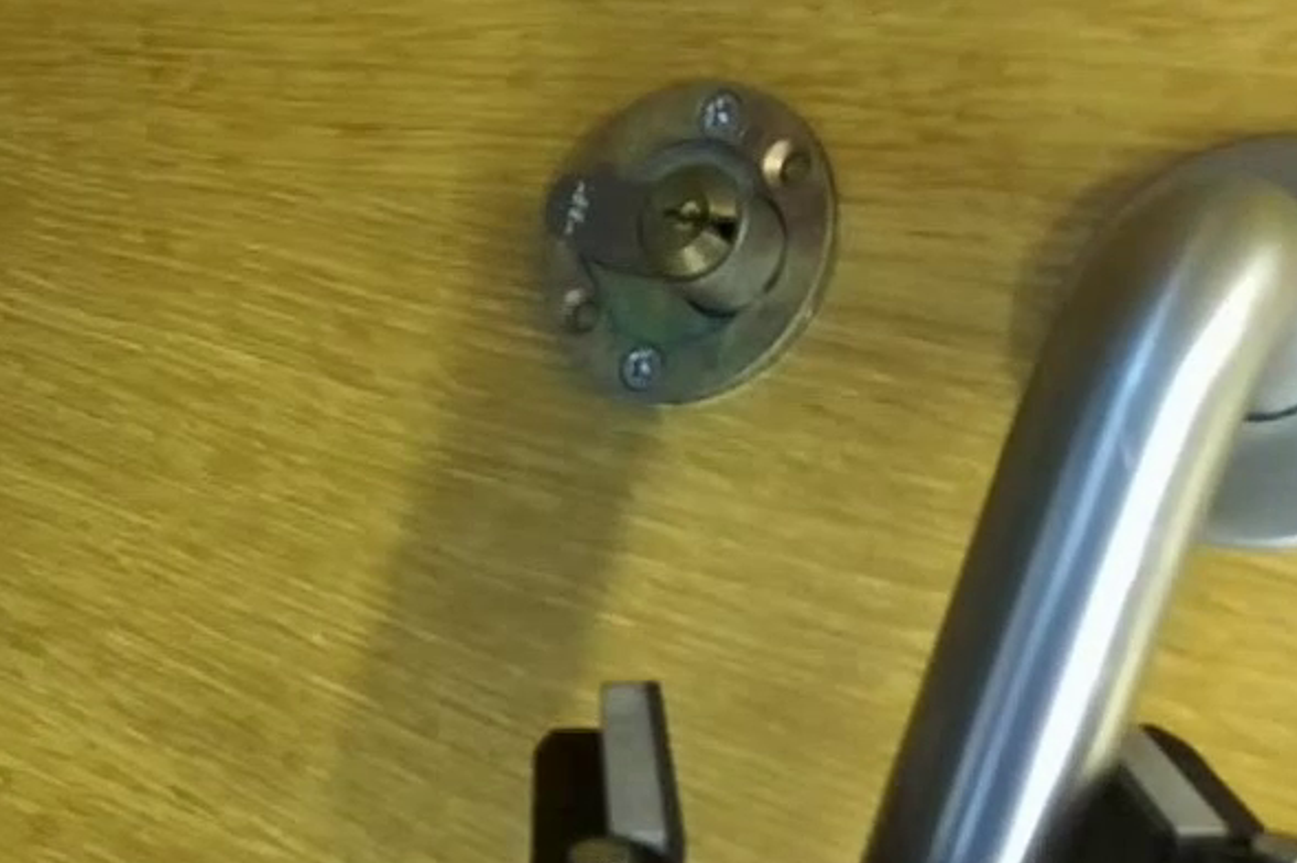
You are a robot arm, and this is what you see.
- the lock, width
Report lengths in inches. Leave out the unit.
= 1.6
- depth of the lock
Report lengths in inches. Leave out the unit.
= 8.1
